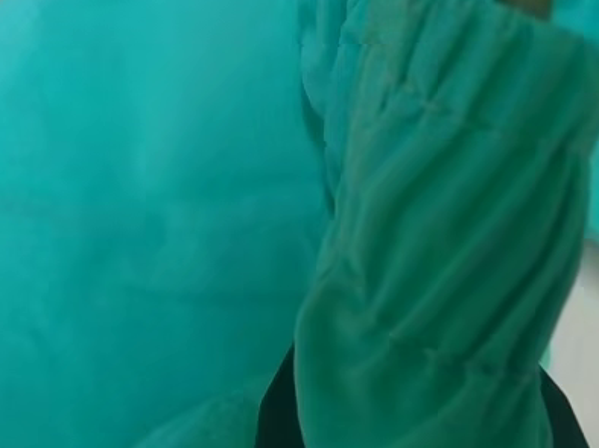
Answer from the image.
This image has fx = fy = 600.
What's the distance between the spot at (43,49) and the spot at (158,324), in mm? Format: JSON
=> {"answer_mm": 74}
Tell me if the spot at (43,49) is beyond 120 millimetres from the camera. Format: JSON
=> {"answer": true}
What's the depth of the spot at (78,275) in this frame, in mm? Format: JSON
=> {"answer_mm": 142}
When you look at this photo, can you tell me which of the two, the spot at (262,37) or the spot at (423,357), is positioned farther away from the camera that took it? Format: JSON
=> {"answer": "spot at (262,37)"}
Work out how far the spot at (158,324) is from the camera's viewpoint. Answer in mm. Format: JSON
=> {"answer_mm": 138}
Please tell me the depth of the spot at (58,251) as seen from the camera. Answer in mm. Format: JSON
=> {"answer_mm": 144}
